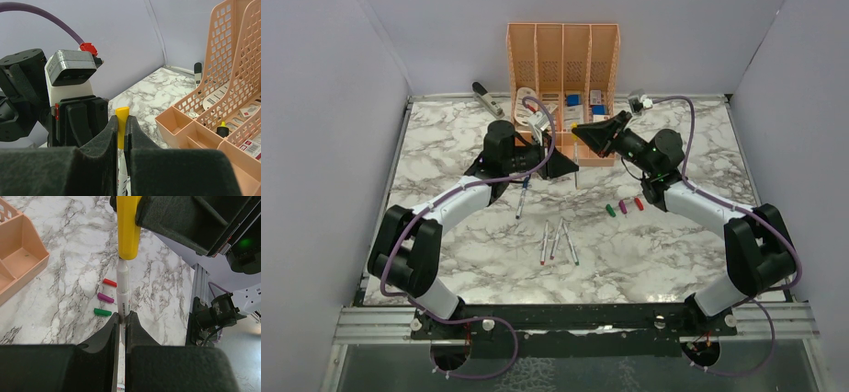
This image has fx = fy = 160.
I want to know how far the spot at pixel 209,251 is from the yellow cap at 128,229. Approximately 7.9 cm.
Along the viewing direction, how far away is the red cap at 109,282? Estimated at 41.0 cm.
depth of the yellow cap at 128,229 The yellow cap at 128,229 sits about 7.1 cm away.
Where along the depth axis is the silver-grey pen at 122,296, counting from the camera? 11.3 cm, roughly.
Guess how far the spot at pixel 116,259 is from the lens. Approximately 47.3 cm.
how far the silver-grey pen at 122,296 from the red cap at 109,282 Approximately 30.4 cm.
